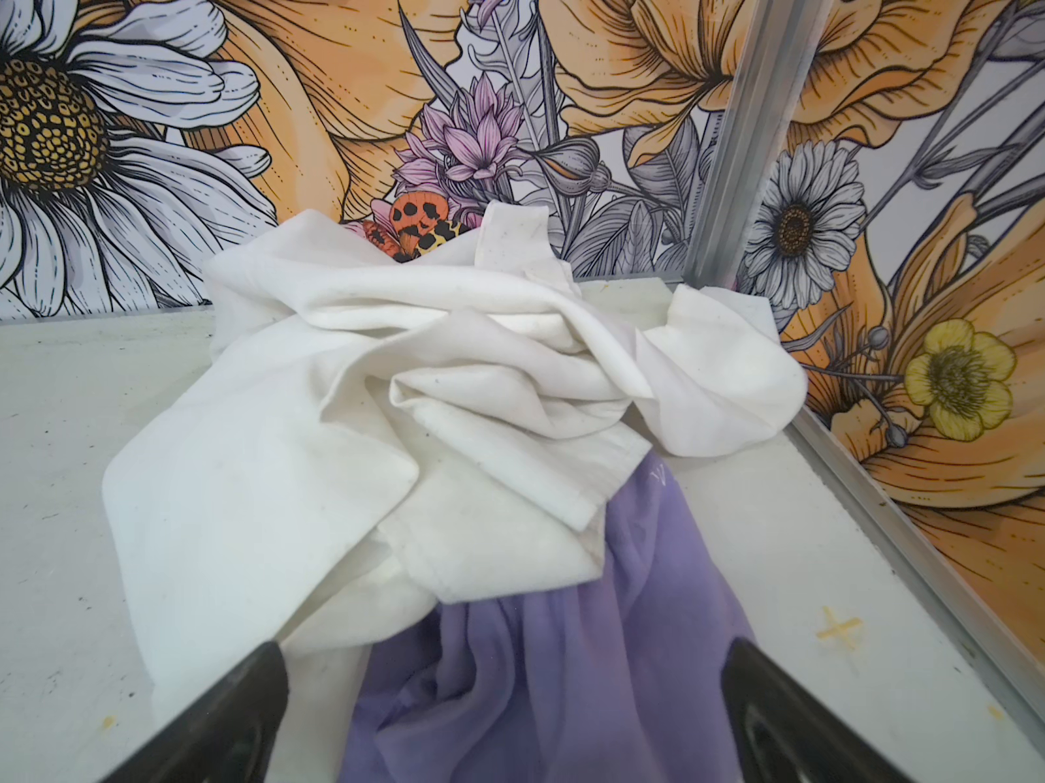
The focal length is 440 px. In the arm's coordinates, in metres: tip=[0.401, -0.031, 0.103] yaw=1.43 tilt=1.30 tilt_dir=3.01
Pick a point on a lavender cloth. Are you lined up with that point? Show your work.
Lavender cloth: at (565, 683)
Spot straight below the gripper: (501, 744)
Offset right in the picture ≈ 0.019 m
Offset up in the picture ≈ 0.009 m
Picture right, in the arm's axes = (cos(yaw), sin(yaw)) = (cos(1.43), sin(1.43)) = (0.140, 0.990)
Picture up, in the arm's axes = (-sin(yaw), cos(yaw)) = (-0.990, 0.140)
Move = offset right · picture right + offset up · picture up = 0.019 · (0.140, 0.990) + 0.009 · (-0.990, 0.140) = (-0.006, 0.020) m
New position = tip + move = (0.401, -0.031) + (-0.006, 0.020) = (0.395, -0.011) m
Distance to move = √((-0.006)² + 0.020²) = 0.021 m
Lined up (within 0.02 m)? 0.021 ≥ 0.02, so no
